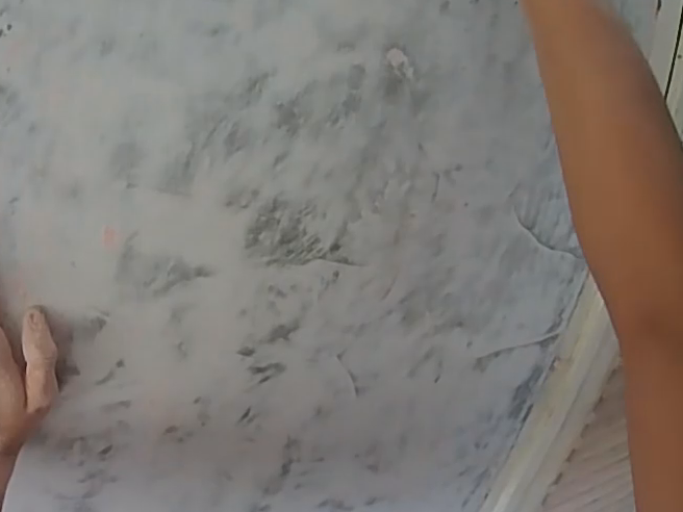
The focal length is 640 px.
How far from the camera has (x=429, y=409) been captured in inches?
23.93

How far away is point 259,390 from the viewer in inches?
19.09

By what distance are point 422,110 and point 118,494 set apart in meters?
0.38

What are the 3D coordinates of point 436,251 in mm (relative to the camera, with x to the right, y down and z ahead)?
(77, -4, 512)

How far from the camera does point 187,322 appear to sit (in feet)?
1.39

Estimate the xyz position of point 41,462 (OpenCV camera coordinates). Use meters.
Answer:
(-0.214, 0.154, 0.413)

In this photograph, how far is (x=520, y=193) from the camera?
0.54m

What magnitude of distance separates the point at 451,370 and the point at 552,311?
0.453ft

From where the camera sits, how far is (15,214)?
32.8cm

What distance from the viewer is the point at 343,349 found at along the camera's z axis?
0.51 m

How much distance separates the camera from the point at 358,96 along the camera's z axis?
41.1 cm

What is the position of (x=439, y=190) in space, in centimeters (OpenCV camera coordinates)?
(7.5, -4.9, 48.2)

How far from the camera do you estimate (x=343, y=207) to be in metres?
0.45

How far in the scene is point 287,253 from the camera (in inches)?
17.23

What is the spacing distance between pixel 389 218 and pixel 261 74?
153mm
